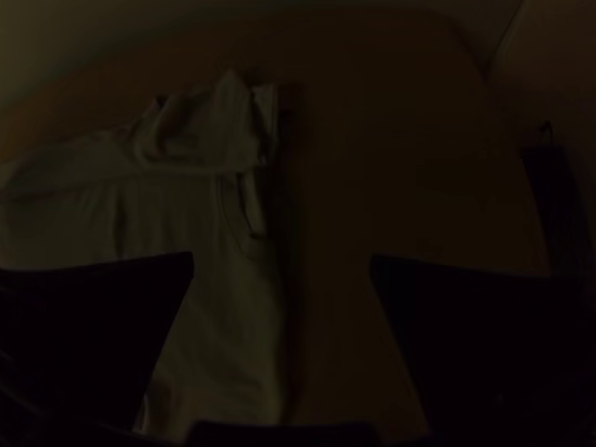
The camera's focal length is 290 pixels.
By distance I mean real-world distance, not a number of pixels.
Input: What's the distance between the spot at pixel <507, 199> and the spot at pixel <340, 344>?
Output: Approx. 255mm
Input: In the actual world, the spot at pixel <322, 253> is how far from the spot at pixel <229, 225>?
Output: Approx. 98mm
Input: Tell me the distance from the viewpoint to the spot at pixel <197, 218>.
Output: Approx. 291mm
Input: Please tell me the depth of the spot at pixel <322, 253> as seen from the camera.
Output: Approx. 278mm
